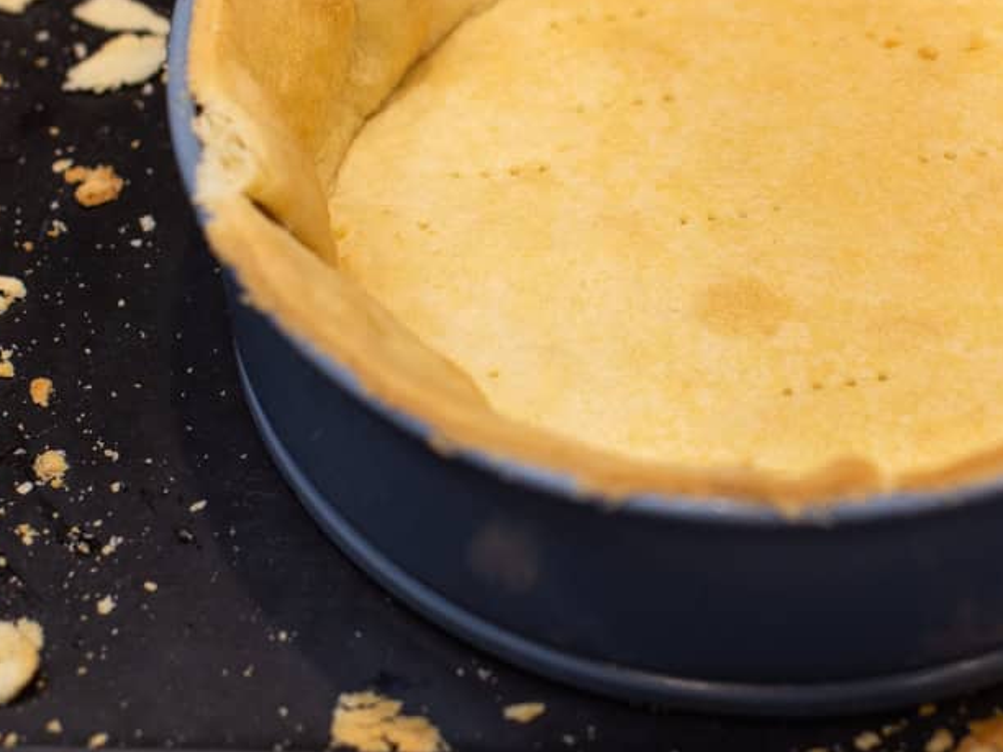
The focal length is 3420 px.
In camera coordinates, the cooked pastry has a depth of sixty centimetres.
